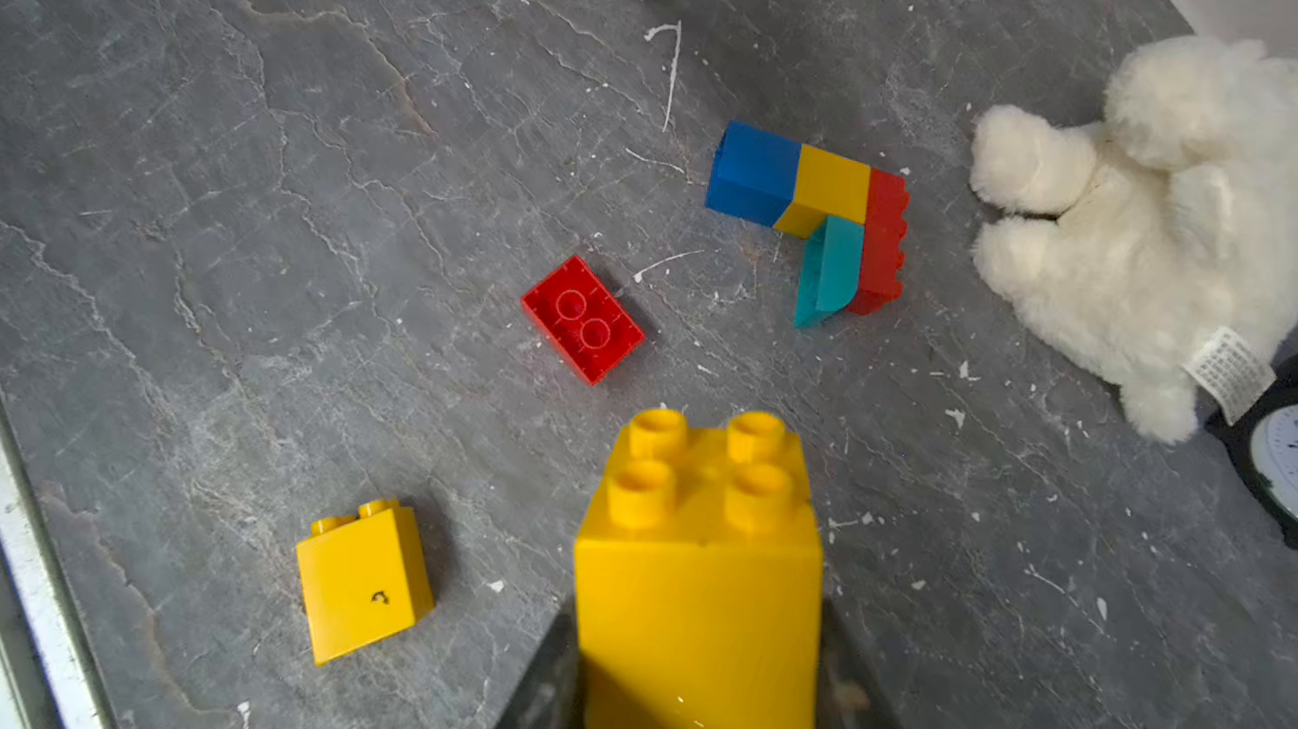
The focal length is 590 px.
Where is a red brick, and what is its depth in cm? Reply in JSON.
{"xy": [583, 319], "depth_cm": 26.1}
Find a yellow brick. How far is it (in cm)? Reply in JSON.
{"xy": [698, 601], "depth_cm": 7.0}
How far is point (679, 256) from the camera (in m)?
0.296
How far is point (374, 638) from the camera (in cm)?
20.0
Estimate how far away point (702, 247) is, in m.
0.301
